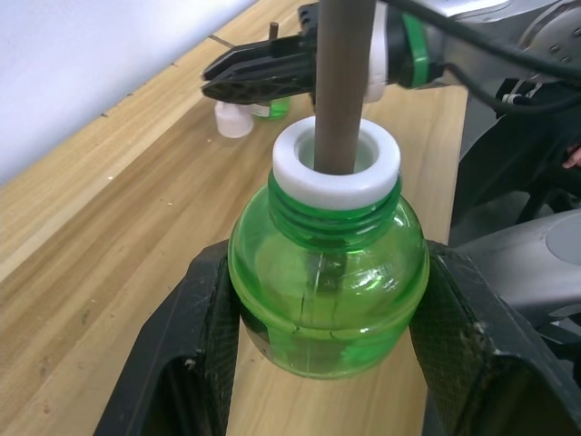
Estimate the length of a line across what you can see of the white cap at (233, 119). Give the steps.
Physical size ≈ 2.9 cm
Edges: (216, 119), (252, 119)
Size in the image = 252 − 216 = 36 px
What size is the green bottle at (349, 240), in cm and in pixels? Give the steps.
Physical size ≈ 4.0 cm
Edges: (231, 275), (417, 221)
Size in the image = √((417 − 231)² + (275 − 221)²) = 194 px
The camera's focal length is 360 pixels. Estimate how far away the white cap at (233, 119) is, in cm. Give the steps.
Depth = focal length × physical size / size in the image = 360 × 2.9 / 36 = 29.0 cm
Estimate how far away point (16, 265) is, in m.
0.193
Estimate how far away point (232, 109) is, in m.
0.276
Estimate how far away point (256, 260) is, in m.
0.070
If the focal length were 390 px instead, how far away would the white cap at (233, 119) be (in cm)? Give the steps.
Depth = focal length × physical size / size in the image = 390 × 2.9 / 36 = 31.4 cm
